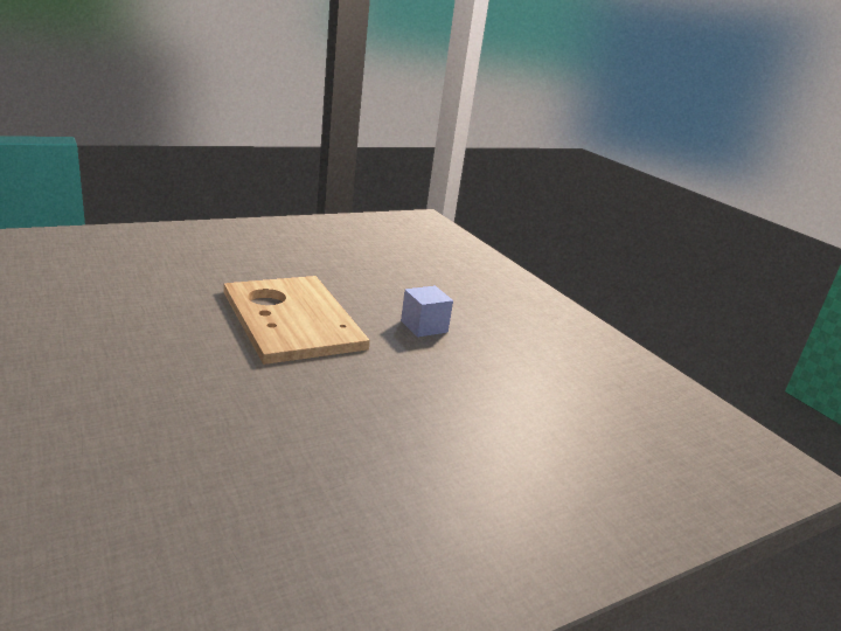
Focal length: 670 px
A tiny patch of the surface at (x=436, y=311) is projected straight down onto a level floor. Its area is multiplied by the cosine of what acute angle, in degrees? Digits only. 90
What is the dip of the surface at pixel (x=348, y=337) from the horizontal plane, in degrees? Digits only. 2
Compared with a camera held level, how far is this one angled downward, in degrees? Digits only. 26
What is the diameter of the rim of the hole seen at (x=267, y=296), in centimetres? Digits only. 4.2
